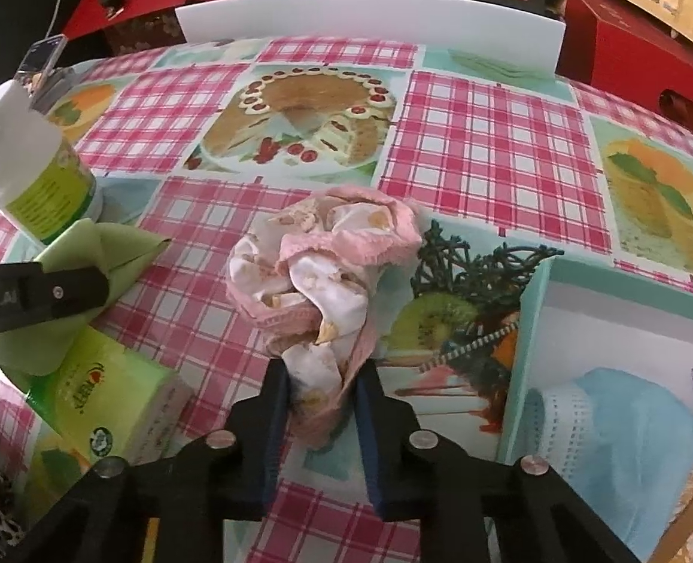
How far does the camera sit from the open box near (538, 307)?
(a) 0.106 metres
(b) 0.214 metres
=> (a)
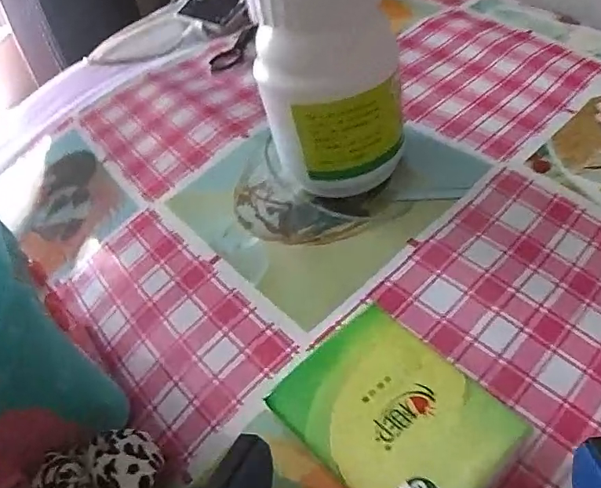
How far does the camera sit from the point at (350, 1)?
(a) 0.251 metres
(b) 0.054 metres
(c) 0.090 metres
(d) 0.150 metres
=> (d)
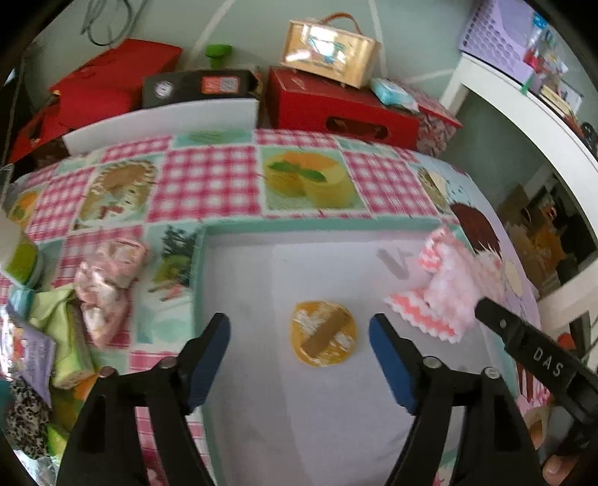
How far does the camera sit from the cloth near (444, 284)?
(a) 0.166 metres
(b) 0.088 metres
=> (a)
